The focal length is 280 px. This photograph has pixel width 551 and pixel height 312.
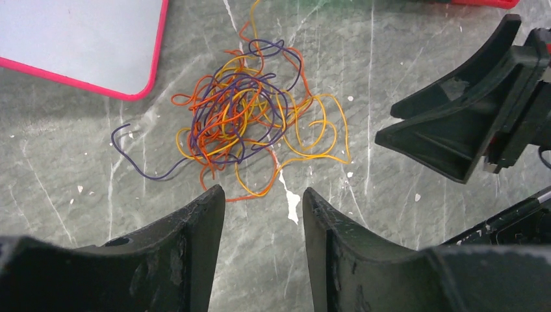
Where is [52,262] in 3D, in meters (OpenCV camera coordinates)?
(-0.031, 0.014, 0.038)

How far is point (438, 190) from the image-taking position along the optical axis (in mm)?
382

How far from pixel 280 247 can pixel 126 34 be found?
0.849 feet

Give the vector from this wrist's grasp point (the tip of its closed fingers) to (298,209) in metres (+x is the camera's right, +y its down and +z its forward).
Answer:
(0.033, 0.042, 0.172)

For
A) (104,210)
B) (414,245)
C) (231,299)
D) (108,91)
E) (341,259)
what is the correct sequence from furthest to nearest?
1. (414,245)
2. (231,299)
3. (104,210)
4. (108,91)
5. (341,259)

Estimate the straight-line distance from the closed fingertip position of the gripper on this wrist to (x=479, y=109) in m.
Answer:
0.156

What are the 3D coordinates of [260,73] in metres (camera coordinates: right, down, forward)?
(-0.016, -0.096, 0.318)

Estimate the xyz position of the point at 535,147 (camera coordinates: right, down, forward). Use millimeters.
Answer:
(419, -16, 446)

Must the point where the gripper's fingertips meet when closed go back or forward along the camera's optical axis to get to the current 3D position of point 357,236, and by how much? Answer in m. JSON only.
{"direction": "back", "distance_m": 0.067}

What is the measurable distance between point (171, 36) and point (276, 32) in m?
0.117

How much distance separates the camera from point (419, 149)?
235 mm

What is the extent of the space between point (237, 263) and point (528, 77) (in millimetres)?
281

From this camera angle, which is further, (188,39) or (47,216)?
(188,39)

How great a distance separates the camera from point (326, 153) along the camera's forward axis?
1.103ft

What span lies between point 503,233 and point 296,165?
33.2 centimetres

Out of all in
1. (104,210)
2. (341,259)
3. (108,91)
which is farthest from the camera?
(104,210)

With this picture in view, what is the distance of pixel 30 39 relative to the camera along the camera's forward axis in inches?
7.60

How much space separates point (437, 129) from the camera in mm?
217

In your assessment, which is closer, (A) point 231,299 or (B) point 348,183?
(A) point 231,299

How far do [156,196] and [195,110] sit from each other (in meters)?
0.095

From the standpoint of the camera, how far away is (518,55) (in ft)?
0.526

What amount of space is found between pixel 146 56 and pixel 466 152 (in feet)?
0.938

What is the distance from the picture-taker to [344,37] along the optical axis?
354mm

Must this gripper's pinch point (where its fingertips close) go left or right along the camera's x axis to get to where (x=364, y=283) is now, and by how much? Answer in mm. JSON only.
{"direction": "right", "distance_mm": 22}

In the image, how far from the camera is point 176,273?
0.076 metres

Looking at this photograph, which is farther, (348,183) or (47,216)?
(348,183)

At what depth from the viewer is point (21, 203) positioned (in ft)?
0.807
